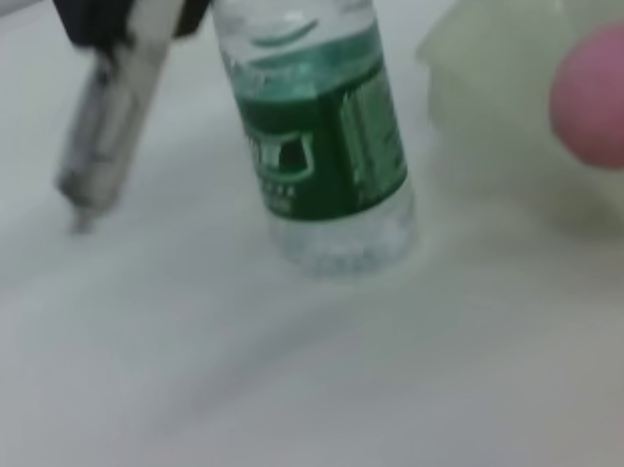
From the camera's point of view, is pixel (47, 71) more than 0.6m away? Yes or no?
Yes
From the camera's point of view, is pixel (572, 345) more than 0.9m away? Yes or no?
No
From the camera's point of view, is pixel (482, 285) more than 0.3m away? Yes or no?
Yes
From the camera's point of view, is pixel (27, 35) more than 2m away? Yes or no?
No
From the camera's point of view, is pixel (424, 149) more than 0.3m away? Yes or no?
Yes
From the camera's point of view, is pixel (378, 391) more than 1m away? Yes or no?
No
